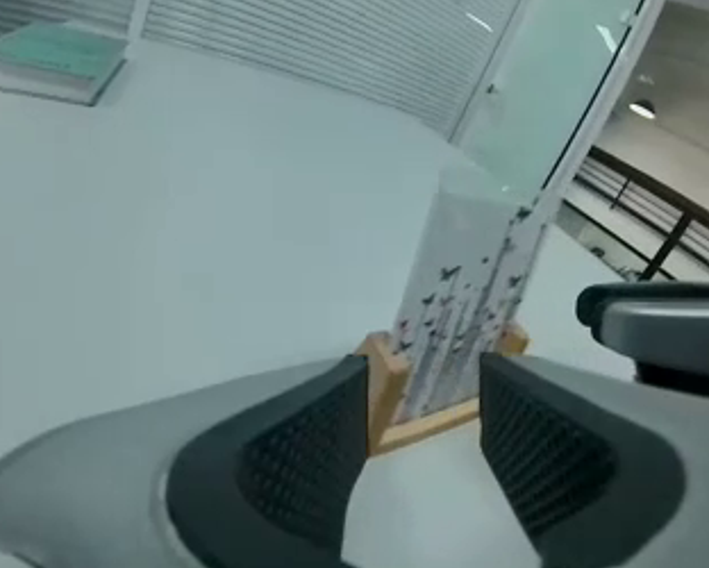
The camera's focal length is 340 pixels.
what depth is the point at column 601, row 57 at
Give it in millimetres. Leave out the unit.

1297

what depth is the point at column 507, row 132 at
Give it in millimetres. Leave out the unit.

1714

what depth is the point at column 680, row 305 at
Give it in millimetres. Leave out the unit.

110

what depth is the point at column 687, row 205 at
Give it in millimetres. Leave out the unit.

1274

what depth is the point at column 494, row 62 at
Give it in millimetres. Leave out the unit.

1024

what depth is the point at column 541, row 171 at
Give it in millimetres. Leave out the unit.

1740

